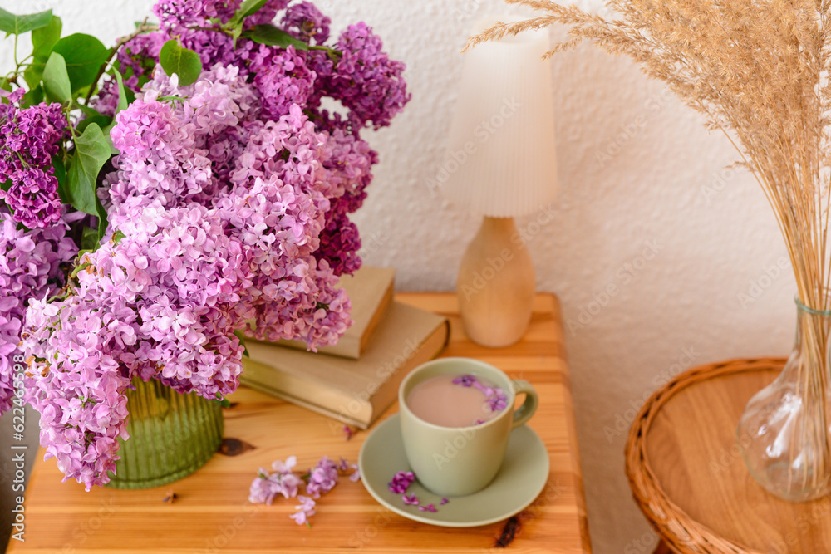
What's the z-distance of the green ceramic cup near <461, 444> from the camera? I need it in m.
~0.693 m.
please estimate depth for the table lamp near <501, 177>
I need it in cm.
~81.3 cm.
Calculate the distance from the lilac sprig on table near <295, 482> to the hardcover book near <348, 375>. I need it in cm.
~11.2 cm.
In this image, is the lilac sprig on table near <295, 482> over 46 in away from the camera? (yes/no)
No.
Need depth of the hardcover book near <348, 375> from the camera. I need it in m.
~0.816 m.
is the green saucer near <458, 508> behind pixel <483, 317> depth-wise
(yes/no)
No.
